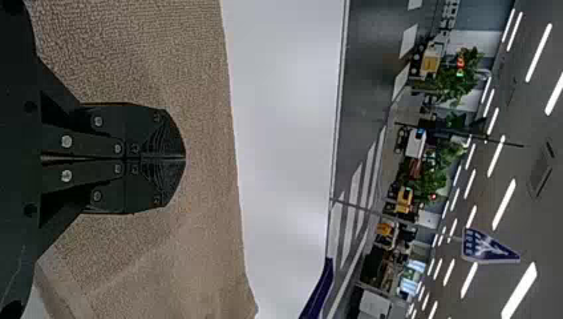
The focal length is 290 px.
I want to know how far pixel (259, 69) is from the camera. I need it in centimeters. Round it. 33 cm
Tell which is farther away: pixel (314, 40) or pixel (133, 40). pixel (314, 40)
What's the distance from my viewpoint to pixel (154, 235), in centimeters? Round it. 25 cm
